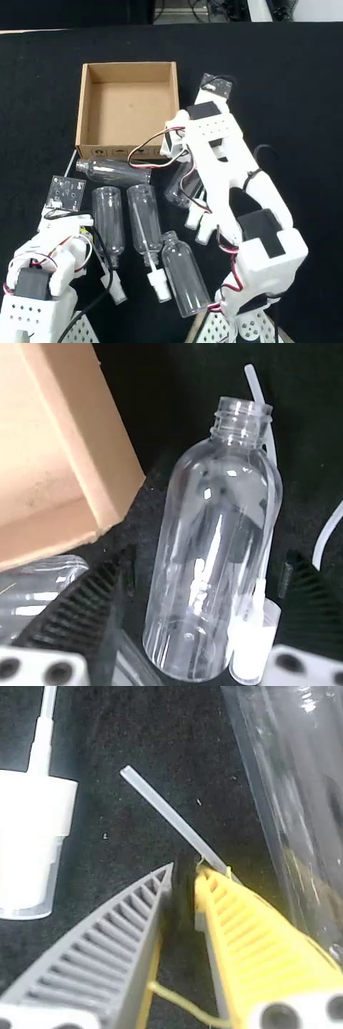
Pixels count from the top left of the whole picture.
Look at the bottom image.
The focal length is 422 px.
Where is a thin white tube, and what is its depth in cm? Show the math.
Pixel: (161, 812)
Opposite edges: (124, 769), (226, 871)
Size in the image = √((226 − 124)² + (871 − 769)²) = 144 px
Actual size ≈ 4.9 cm
Depth = focal length × actual size ÷ size in the image = 422 × 4.9 ÷ 144 = 14.4 cm
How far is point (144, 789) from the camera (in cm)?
14.4
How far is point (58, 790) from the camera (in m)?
0.133
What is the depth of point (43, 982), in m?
0.087
